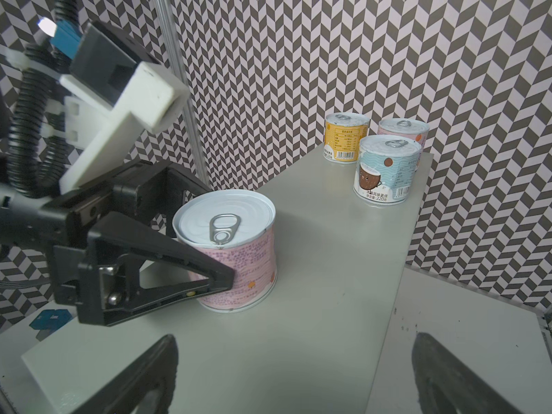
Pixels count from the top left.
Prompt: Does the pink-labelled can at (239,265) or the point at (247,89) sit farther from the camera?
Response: The point at (247,89).

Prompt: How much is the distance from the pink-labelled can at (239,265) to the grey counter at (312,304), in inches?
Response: About 2.6 inches.

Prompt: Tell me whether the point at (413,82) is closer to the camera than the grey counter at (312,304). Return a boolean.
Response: False

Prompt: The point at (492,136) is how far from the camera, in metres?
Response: About 0.449 metres.

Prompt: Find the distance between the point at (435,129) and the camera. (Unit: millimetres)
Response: About 494 millimetres.

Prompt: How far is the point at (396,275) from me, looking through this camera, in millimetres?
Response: About 195 millimetres.

